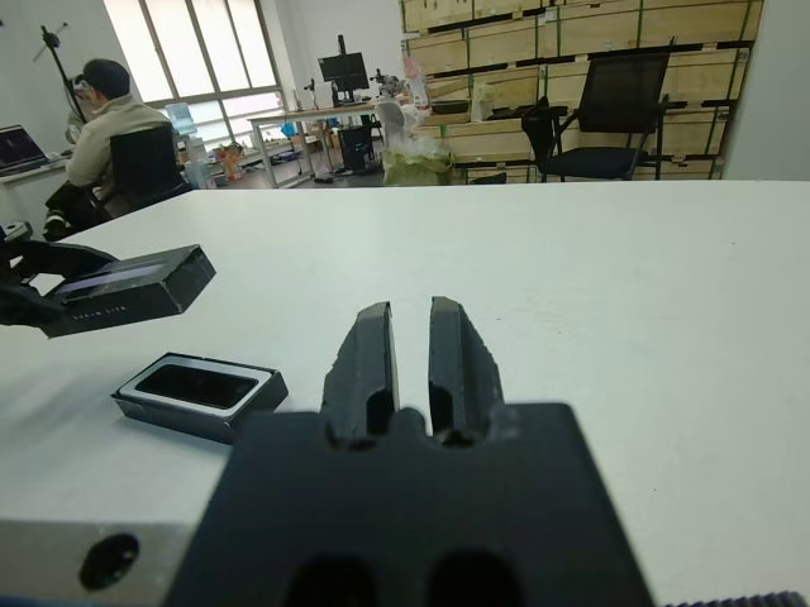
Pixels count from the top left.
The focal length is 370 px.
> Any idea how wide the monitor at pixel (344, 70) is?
The monitor at pixel (344, 70) is roughly 0.41 m across.
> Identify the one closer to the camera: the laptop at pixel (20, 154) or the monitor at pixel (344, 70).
In this photo, of the laptop at pixel (20, 154) and the monitor at pixel (344, 70), the one closer to the camera is the laptop.
